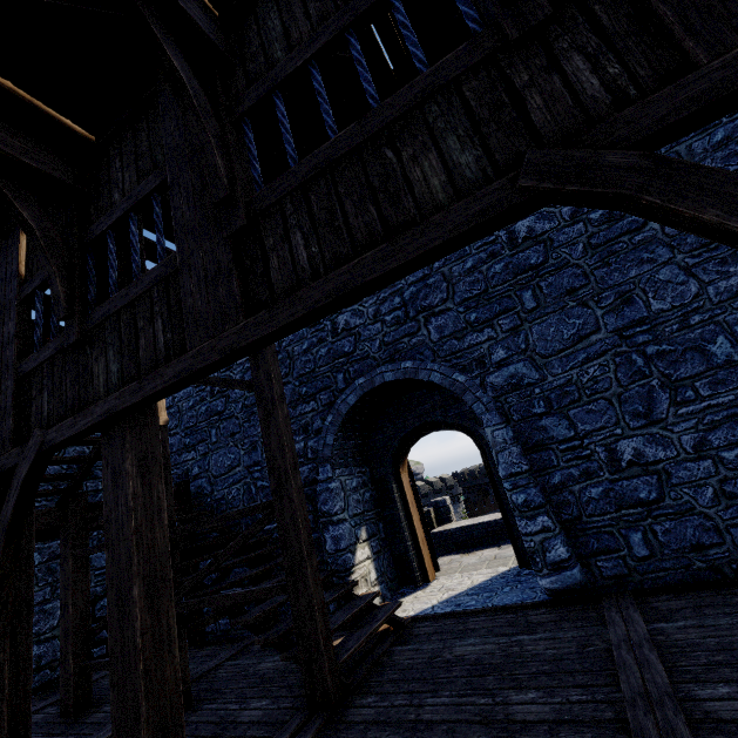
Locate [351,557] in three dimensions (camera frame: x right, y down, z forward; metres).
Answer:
(-0.29, 3.18, 6.35)

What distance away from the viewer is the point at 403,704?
3.65m

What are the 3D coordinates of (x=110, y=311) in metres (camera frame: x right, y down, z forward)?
(-2.20, -0.49, 3.20)

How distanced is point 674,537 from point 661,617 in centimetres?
105

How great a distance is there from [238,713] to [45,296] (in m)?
5.33

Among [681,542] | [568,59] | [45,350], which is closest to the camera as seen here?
[568,59]

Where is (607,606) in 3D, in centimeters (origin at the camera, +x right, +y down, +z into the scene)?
(280, 278, 442)

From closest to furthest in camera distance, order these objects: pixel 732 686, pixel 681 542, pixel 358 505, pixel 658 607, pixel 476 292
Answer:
pixel 732 686
pixel 658 607
pixel 681 542
pixel 476 292
pixel 358 505

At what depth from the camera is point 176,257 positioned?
2.90 meters

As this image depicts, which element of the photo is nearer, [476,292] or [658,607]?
[658,607]

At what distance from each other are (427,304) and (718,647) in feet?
17.1

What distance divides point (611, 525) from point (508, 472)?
137cm

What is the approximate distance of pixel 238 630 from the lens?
24.0 feet

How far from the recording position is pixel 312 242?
2.32 meters

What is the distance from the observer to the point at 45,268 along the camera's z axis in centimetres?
342

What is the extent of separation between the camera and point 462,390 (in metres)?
5.93

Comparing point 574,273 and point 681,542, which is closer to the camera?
point 681,542

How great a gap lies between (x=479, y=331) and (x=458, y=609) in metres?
4.21

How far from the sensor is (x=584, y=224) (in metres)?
5.56

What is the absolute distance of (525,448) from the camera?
5.47 metres

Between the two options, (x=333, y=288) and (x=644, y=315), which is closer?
(x=333, y=288)

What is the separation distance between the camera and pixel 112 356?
3.12m

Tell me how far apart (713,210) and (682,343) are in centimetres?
443
